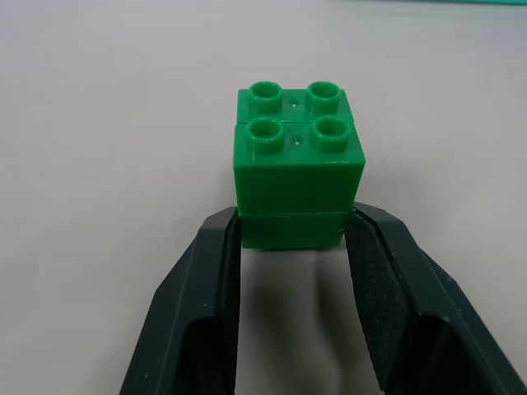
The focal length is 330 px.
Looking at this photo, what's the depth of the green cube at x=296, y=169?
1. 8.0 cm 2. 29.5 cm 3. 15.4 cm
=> 1
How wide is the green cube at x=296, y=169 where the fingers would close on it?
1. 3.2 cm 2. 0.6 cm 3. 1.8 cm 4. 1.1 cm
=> 1
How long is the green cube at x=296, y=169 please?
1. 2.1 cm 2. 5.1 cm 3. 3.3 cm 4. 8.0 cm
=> 2
